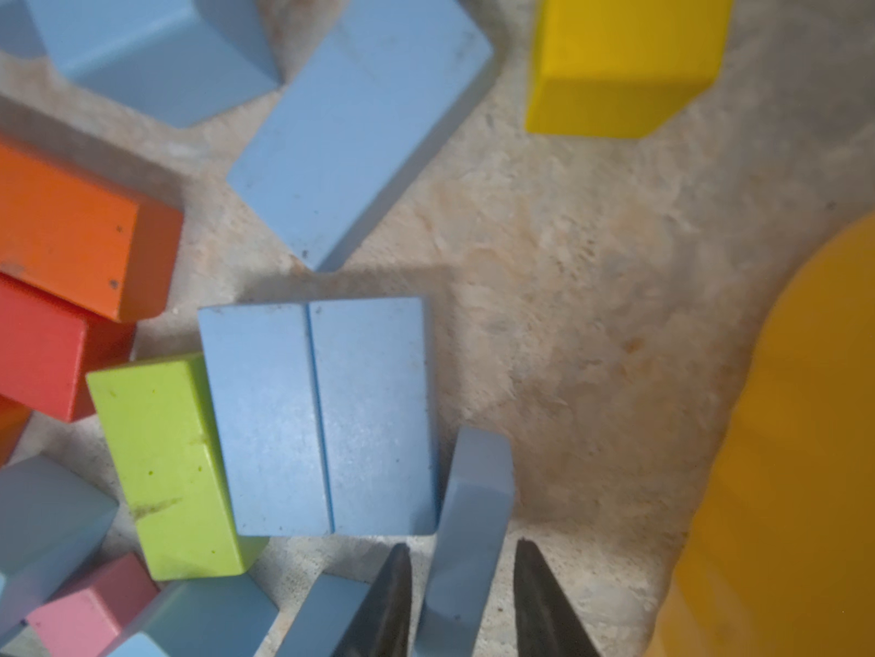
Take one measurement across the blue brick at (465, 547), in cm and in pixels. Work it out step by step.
Physical span ≈ 1.5 cm
Endpoints: (435, 541), (499, 555)
Apparent span = sqrt((499 - 435)^2 + (555 - 541)^2) = 66 px
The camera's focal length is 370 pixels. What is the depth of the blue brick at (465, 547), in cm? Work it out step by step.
Depth = focal length * physical span / apparent span = 370 * 1.5 / 66 = 8.4 cm
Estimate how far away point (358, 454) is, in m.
0.10
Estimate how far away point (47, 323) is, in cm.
9.6
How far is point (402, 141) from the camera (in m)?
0.08
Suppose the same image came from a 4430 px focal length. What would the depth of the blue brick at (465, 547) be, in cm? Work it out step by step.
Depth = focal length * physical span / apparent span = 4430 * 1.5 / 66 = 100.7 cm
